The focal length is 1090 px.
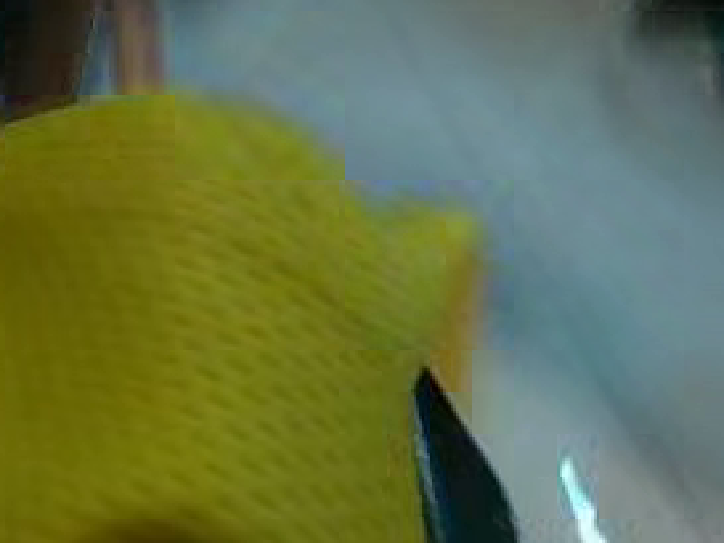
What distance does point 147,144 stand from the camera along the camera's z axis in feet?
0.215

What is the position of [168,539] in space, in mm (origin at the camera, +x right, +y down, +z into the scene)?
(-10, 14, 59)

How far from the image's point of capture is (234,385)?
0.061 metres

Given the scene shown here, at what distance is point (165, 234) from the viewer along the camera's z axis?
0.063 m

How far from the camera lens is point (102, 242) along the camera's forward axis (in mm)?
64

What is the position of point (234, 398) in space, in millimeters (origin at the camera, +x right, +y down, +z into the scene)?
(-7, 7, 61)

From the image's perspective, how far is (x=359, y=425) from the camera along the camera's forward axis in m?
0.066

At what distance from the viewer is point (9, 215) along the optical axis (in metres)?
0.071

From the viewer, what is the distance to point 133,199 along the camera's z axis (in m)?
0.064

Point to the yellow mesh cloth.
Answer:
[120, 456]

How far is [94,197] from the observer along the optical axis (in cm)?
6.5
